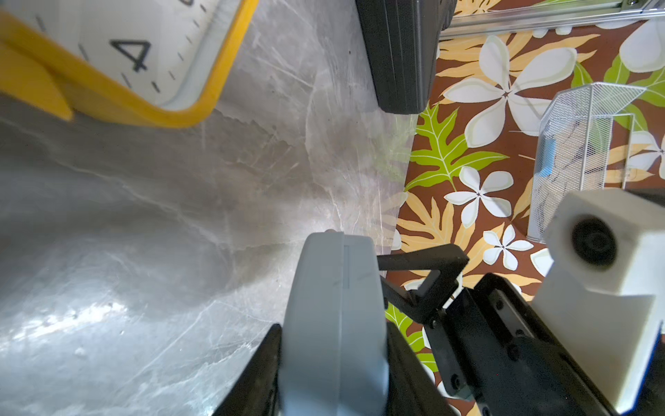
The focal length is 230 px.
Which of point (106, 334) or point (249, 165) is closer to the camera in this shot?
point (106, 334)

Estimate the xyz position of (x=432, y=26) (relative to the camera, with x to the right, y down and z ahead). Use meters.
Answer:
(0.114, -0.188, 0.261)

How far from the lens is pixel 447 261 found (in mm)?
165

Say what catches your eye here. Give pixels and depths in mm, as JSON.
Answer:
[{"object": "clock", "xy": [149, 59], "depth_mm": 76}]

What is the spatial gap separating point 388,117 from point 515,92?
402 mm

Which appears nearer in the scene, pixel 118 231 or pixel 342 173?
pixel 118 231

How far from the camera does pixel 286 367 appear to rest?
0.081 m

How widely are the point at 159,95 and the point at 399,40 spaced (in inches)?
9.51

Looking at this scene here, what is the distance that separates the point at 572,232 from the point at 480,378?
3.83 inches

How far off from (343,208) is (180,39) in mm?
238

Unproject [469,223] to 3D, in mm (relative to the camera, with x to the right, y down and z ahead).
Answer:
(353, 41, 594)

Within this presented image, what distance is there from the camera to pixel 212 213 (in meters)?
0.140

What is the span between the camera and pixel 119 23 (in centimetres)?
6.8

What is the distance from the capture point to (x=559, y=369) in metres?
0.106

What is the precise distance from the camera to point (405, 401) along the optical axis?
67 millimetres

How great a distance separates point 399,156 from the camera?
1.681 ft

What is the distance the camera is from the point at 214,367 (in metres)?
0.164

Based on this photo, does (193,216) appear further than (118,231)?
Yes
